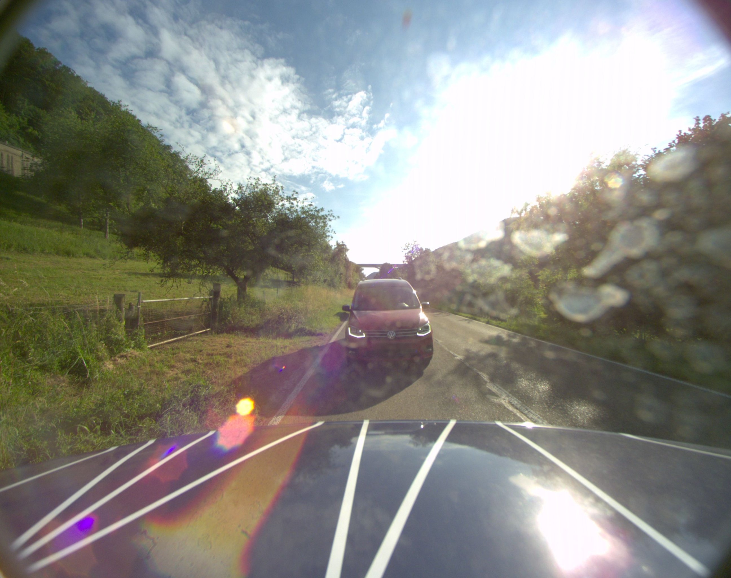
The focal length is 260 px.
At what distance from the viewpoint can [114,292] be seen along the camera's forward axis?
1426cm

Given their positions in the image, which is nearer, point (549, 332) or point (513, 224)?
point (549, 332)

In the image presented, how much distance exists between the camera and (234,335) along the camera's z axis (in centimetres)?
897

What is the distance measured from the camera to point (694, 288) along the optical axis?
6.84m

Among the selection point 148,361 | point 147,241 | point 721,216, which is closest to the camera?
point 148,361

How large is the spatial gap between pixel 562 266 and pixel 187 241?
1956cm

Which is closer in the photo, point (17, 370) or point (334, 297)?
point (17, 370)

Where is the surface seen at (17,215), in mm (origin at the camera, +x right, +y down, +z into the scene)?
(-43650, -9484, 32096)

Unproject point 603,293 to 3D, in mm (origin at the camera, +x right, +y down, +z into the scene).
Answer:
(8826, 46, 9582)

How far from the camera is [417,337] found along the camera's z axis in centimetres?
496

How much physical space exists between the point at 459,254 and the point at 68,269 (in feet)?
99.8

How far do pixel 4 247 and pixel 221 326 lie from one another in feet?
74.1

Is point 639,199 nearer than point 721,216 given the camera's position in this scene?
No

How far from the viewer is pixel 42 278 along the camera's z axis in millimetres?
13982

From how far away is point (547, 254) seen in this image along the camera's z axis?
49.8 feet

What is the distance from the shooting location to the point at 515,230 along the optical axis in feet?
59.3

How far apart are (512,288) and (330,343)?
15.6 m

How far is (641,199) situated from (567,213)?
394 cm

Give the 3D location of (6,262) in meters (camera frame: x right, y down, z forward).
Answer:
(-21.80, -1.76, 15.51)

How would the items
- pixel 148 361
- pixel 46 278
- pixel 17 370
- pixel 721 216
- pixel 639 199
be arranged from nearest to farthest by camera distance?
pixel 17 370, pixel 148 361, pixel 721 216, pixel 639 199, pixel 46 278

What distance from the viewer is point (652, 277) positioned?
723 cm

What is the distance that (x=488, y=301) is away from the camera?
59.4 ft

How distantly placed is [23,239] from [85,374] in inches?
1060
